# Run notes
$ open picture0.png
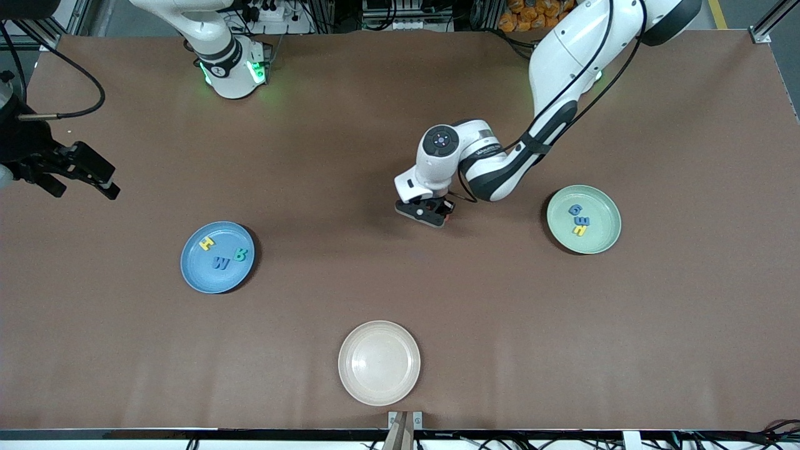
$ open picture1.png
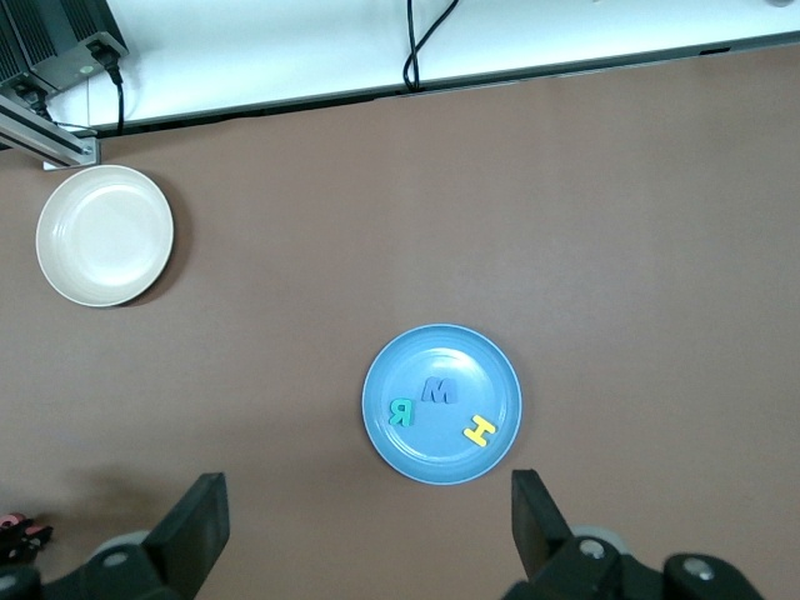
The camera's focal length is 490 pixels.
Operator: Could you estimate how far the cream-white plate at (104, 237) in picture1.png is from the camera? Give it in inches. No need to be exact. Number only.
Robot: 27
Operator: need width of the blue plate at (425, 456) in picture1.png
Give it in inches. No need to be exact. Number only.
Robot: 8
